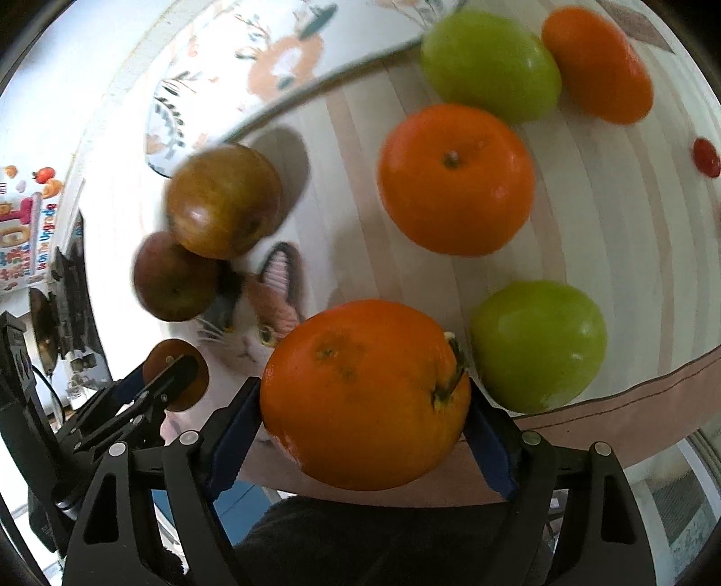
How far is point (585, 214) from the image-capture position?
94 millimetres

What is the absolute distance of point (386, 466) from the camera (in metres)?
0.073

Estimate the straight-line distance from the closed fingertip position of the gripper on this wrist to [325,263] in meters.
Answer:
0.065

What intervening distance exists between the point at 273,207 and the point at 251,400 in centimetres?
9.0

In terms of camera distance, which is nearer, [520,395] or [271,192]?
[520,395]

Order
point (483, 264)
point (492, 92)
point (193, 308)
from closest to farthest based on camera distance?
point (492, 92) < point (483, 264) < point (193, 308)

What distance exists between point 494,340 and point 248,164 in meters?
0.129

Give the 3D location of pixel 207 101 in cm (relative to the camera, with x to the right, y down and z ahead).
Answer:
(-11.7, -16.0, 14.9)

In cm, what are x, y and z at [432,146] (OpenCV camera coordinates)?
(2.4, -5.2, 7.7)

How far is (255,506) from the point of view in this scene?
3.928ft

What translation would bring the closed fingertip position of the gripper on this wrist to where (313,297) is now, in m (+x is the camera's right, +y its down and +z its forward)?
(-0.026, -0.042, 0.026)

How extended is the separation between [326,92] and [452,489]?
26.0cm

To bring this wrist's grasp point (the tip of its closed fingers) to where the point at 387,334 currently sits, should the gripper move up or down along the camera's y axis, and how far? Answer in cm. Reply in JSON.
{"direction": "up", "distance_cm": 2.8}

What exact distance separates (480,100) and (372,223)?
7.9 centimetres

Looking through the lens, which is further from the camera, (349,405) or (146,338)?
(146,338)

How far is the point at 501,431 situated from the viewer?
70 millimetres

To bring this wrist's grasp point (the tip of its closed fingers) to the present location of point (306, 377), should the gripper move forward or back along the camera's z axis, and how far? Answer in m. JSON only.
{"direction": "back", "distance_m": 0.046}

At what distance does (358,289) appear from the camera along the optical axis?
0.474 feet

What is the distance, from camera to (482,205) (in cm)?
7.7

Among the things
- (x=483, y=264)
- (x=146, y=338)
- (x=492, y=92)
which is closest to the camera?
(x=492, y=92)

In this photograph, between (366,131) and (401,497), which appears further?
(401,497)

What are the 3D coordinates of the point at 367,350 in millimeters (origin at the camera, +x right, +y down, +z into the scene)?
(3, 13, 83)

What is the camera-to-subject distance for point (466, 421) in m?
0.093

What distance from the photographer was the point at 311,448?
77 millimetres

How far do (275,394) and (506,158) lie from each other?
108 millimetres

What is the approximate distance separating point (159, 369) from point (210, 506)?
151 mm

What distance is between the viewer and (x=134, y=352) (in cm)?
27.8
